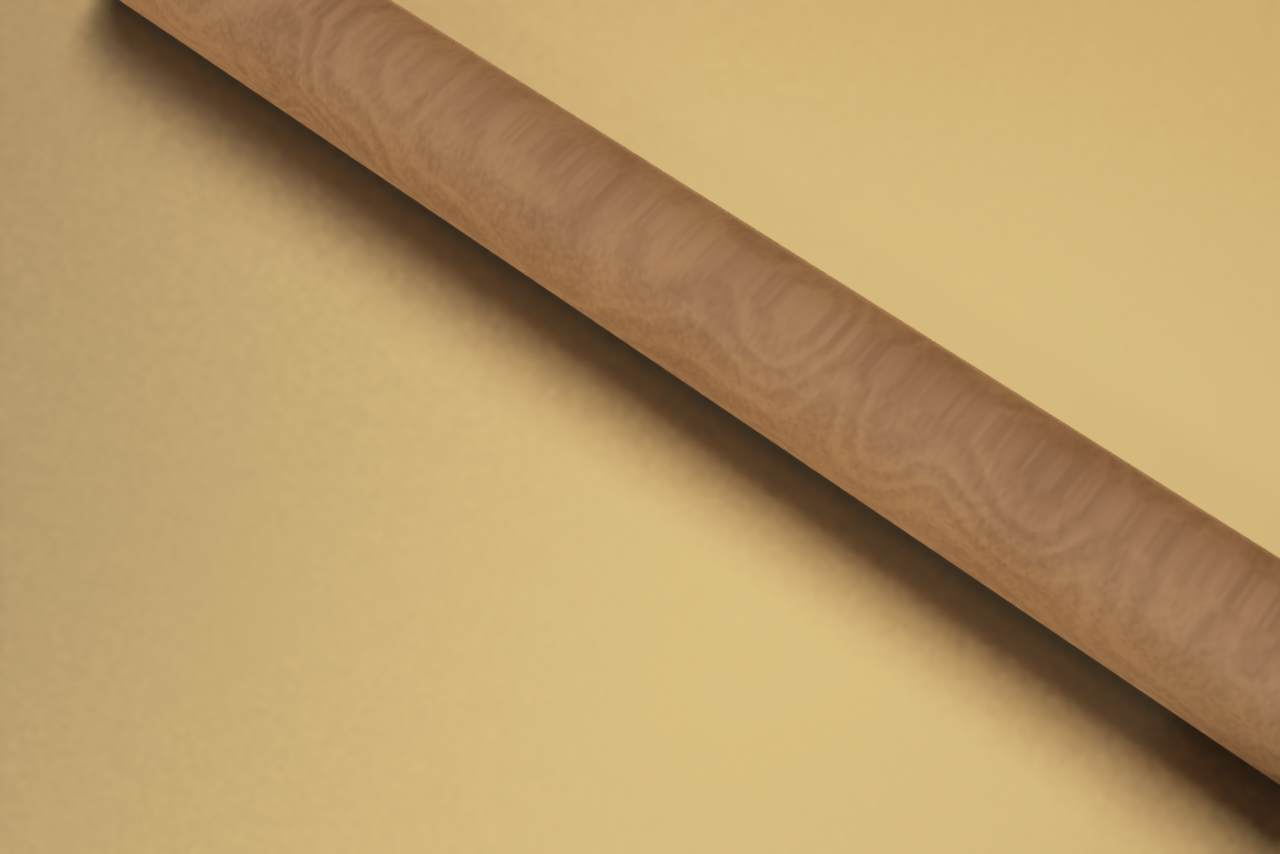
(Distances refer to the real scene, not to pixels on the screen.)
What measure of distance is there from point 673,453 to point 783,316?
3.0 cm

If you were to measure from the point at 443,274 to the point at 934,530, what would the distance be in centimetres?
9.1

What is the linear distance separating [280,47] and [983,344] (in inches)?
4.76

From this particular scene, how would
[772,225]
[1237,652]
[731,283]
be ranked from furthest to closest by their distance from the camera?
1. [772,225]
2. [731,283]
3. [1237,652]

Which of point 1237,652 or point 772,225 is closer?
point 1237,652

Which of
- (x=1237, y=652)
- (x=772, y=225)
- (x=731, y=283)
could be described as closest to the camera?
(x=1237, y=652)

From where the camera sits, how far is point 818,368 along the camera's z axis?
0.771 ft

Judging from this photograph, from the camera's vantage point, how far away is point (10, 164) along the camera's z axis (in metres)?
0.28

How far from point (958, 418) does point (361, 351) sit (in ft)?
0.31

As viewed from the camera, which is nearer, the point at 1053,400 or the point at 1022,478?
the point at 1022,478

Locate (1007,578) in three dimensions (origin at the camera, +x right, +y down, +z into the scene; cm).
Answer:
(5.0, 2.0, 22.8)

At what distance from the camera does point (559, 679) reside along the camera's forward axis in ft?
0.78

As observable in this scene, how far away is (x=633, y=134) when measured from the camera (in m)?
0.29

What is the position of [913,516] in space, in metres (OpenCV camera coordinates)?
(0.038, 0.012, 0.233)

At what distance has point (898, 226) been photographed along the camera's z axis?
27.8 cm

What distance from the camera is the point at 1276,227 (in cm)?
27.8

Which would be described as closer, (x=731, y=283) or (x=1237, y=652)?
(x=1237, y=652)

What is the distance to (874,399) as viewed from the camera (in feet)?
0.76

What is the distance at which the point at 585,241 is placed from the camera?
248mm

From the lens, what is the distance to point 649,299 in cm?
24.5

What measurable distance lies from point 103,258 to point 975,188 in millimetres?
144

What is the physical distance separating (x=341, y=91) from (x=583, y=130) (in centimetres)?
4.0

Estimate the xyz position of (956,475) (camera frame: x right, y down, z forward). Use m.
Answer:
(0.042, 0.007, 0.227)
